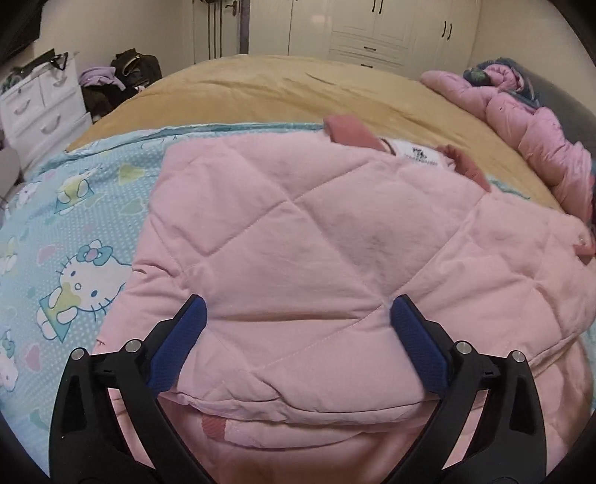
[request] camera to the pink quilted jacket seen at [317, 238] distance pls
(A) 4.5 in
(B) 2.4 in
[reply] A
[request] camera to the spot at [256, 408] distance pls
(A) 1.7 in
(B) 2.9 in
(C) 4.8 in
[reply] B
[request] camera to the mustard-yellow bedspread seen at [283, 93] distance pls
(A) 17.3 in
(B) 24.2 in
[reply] A
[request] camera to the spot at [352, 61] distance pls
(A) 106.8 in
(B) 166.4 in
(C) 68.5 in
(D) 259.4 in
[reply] C
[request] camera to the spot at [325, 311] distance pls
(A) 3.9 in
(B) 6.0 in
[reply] A
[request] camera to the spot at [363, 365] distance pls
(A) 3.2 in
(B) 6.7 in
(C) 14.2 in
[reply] A
